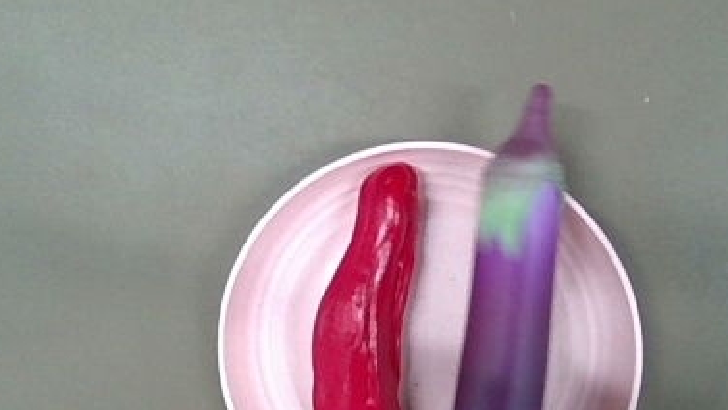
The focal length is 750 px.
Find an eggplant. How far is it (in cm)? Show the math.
Pixel: (490, 382)
Edge pixels: (460, 368), (544, 383)
Span in the image = sqrt((544 - 460)^2 + (383 - 368)^2) = 85 px
True span: about 3.6 cm
Distance from the camera = focal length * true span / span in the image = 750 * 3.6 / 85 = 31.8 cm
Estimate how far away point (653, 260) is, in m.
0.358
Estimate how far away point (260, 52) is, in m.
0.374
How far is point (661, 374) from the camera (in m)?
0.361
